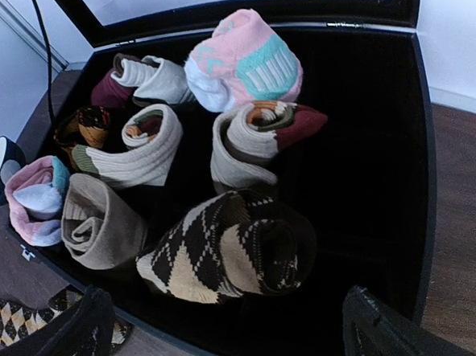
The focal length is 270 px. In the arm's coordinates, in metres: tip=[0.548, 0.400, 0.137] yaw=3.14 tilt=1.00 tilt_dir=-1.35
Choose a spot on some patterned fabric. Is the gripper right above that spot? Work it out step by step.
Patterned fabric: at (11, 321)
Where the gripper would land: (263, 306)
Error right in the picture ≈ -0.338 m
Error up in the picture ≈ -0.055 m
Picture right, in the arm's axes = (cos(yaw), sin(yaw)) = (cos(3.14), sin(3.14)) = (-1.000, 0.002)
Picture up, in the arm's axes = (-sin(yaw), cos(yaw)) = (-0.002, -1.000)
Move = error right * picture right + error up * picture up = -0.338 * (-1.000, 0.002) + (-0.055) * (-0.002, -1.000) = (0.338, 0.054) m
Goal = tip + move = (0.548, 0.400) + (0.338, 0.054) = (0.886, 0.454) m
Distance to move = sqrt(0.338^2 + 0.054^2) = 0.342 m
Lined up (within 0.02 m)? 0.342 >= 0.02, so no
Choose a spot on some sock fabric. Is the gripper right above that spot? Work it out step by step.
Sock fabric: at (146, 165)
Where the gripper would land: (263, 306)
Error right in the picture ≈ -0.069 m
Error up in the picture ≈ 0.094 m
Picture right, in the arm's axes = (cos(yaw), sin(yaw)) = (cos(3.14), sin(3.14)) = (-1.000, 0.002)
Picture up, in the arm's axes = (-sin(yaw), cos(yaw)) = (-0.002, -1.000)
Move = error right * picture right + error up * picture up = -0.069 * (-1.000, 0.002) + 0.094 * (-0.002, -1.000) = (0.069, -0.094) m
Goal = tip + move = (0.548, 0.400) + (0.069, -0.094) = (0.617, 0.306) m
Distance to move = sqrt(0.069^2 + (-0.094)^2) = 0.117 m
Lined up (within 0.02 m)? 0.117 >= 0.02, so no
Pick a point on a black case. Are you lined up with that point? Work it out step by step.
Black case: at (360, 178)
Where the gripper would land: (263, 306)
Error right in the picture ≈ 0.071 m
Error up in the picture ≈ 0.073 m
Picture right, in the arm's axes = (cos(yaw), sin(yaw)) = (cos(3.14), sin(3.14)) = (-1.000, 0.002)
Picture up, in the arm's axes = (-sin(yaw), cos(yaw)) = (-0.002, -1.000)
Move = error right * picture right + error up * picture up = 0.071 * (-1.000, 0.002) + 0.073 * (-0.002, -1.000) = (-0.071, -0.073) m
Goal = tip + move = (0.548, 0.400) + (-0.071, -0.073) = (0.477, 0.327) m
Distance to move = sqrt((-0.071)^2 + (-0.073)^2) = 0.102 m
Lined up (within 0.02 m)? 0.102 >= 0.02, so no
